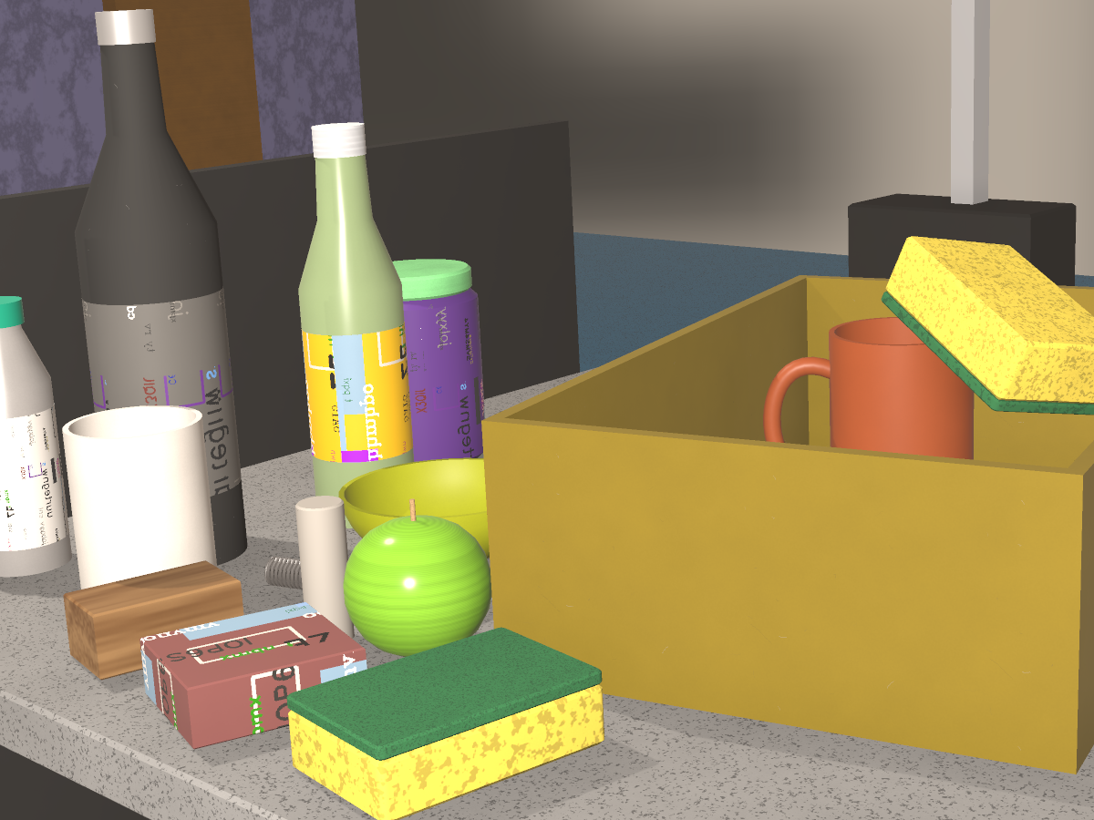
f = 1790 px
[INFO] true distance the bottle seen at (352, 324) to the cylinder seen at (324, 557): 20.4 cm
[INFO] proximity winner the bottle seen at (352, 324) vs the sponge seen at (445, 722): The sponge
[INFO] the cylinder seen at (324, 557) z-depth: 84.7 cm
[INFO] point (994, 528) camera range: 68.1 cm
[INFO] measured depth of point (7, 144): 481.8 cm
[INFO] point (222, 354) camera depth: 97.9 cm
